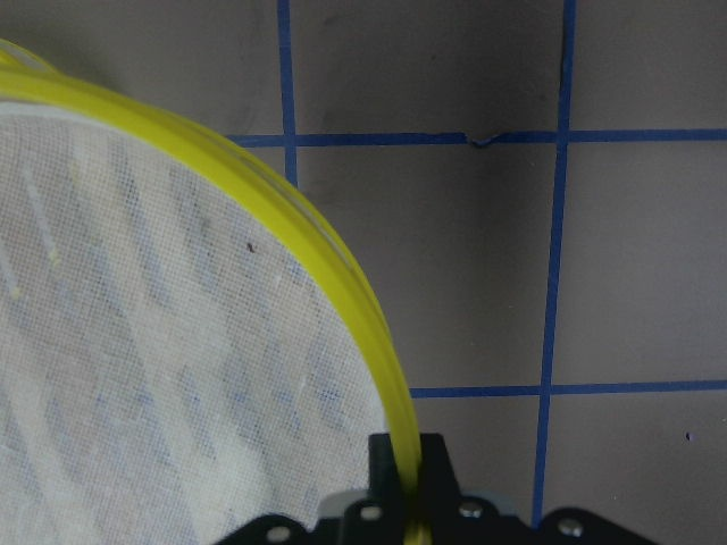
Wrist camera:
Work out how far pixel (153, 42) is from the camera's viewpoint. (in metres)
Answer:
0.437
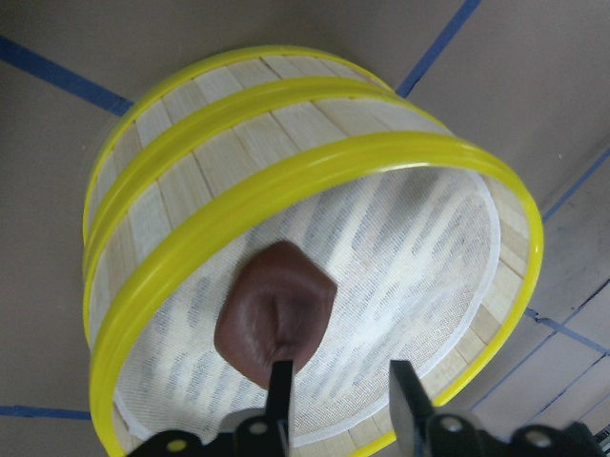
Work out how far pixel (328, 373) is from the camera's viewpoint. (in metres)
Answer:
0.271
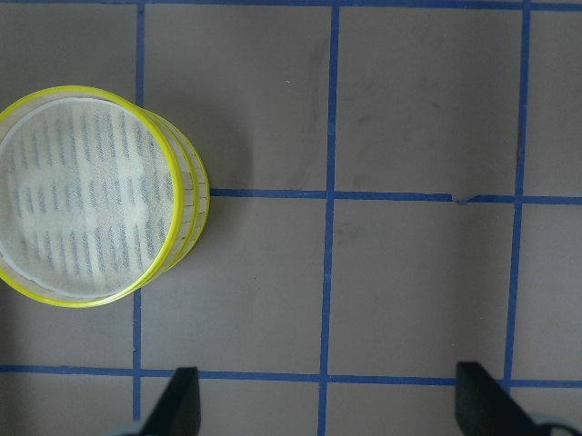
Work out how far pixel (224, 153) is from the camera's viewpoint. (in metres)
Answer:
0.536
